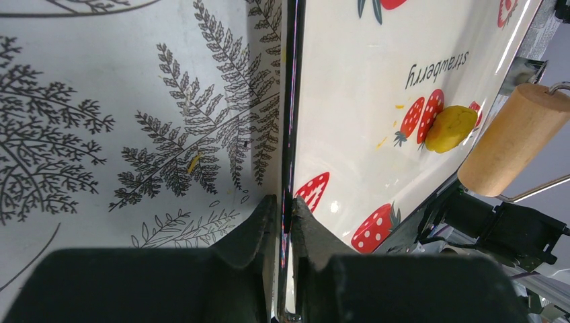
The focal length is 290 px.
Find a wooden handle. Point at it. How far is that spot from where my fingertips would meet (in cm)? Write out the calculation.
Where the fingertips would meet: pixel (282, 201), depth ≈ 14.9 cm
Wooden handle: pixel (533, 114), depth ≈ 20.9 cm
Ahead = object depth − fingertip depth = 20.9 − 14.9 = 6.0 cm
Right of the fingertips ≈ 18.3 cm
Down from the fingertips ≈ -5.5 cm
Straight-line distance = √(ahead² + right² + down²) = √(6.0² + 18.3² + (-5.5)²) = 20.0 cm
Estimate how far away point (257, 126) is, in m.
0.121
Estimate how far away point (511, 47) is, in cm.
34.6
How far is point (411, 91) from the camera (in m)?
0.205
